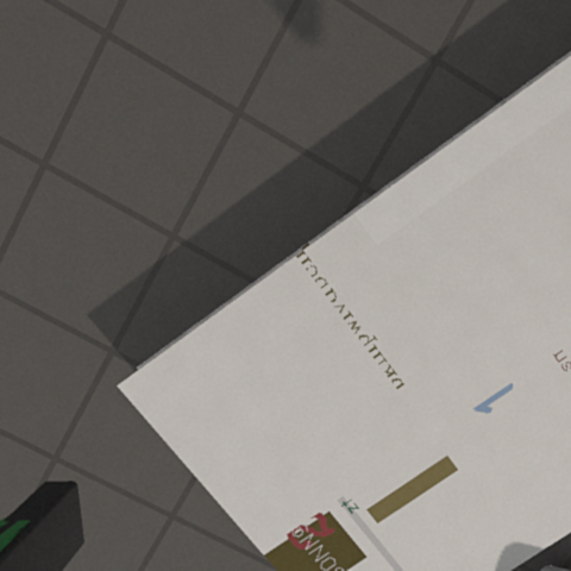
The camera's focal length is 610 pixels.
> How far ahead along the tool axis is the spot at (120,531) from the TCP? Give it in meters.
0.087 m
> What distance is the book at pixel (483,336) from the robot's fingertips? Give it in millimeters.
78 mm
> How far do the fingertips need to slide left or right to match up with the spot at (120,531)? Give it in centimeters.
8.5 cm left
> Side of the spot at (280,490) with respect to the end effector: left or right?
left
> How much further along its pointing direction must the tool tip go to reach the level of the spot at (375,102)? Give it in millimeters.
87 mm
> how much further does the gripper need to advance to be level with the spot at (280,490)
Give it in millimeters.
71 mm
